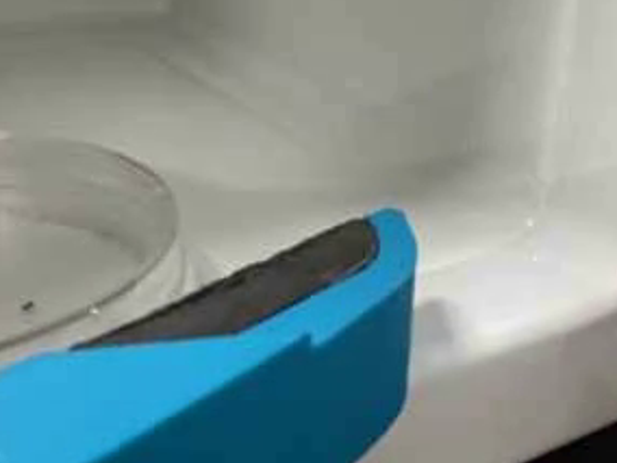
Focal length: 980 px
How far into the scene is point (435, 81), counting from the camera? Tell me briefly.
Measured from the camera, point (435, 81) is 25.0 centimeters away.
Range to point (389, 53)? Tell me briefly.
The distance from the camera to point (389, 53) is 26.6 centimeters.
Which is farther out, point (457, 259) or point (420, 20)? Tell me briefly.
Of point (457, 259) and point (420, 20), the one sitting further away is point (420, 20).
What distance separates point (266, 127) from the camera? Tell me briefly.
Measured from the camera, point (266, 127) is 30.3 centimeters away.
